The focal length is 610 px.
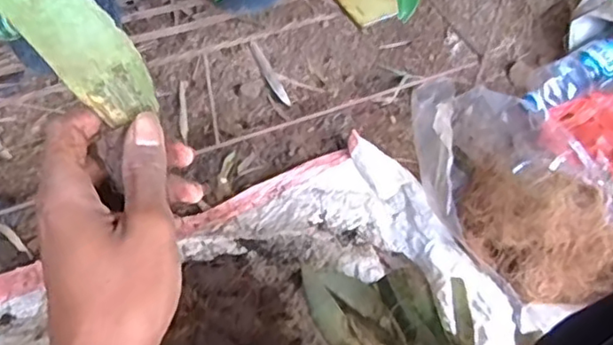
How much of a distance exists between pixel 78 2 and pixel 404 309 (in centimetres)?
66.5

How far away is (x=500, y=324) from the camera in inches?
33.48

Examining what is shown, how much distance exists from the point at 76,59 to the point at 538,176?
67.8cm

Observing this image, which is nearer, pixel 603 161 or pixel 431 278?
pixel 431 278

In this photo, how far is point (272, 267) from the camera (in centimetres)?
93.8

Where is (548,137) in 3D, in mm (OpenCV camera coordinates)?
(409, -62, 1044)

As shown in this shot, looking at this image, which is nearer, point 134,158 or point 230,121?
point 134,158

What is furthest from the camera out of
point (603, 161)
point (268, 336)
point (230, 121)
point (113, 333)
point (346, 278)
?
point (230, 121)

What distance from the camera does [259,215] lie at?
984 millimetres

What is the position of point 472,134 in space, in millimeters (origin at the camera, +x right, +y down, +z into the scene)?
(296, -72, 1100)

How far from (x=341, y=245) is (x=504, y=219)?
0.803ft

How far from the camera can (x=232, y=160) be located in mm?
1027

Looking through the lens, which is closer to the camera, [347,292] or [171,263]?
[171,263]

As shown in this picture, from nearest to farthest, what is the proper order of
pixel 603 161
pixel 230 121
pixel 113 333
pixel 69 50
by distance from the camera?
pixel 113 333 < pixel 69 50 < pixel 603 161 < pixel 230 121

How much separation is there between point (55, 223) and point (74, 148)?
41mm

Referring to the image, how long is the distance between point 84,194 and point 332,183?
0.749 m

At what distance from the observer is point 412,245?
0.936 metres

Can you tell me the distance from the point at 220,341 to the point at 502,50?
825 mm

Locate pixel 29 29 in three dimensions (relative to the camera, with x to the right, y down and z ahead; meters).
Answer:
(-0.136, -0.071, 0.293)

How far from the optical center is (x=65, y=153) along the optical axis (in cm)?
29.2

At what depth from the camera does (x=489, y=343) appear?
33.23 inches

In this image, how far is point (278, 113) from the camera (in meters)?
1.128

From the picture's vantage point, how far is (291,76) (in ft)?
3.962
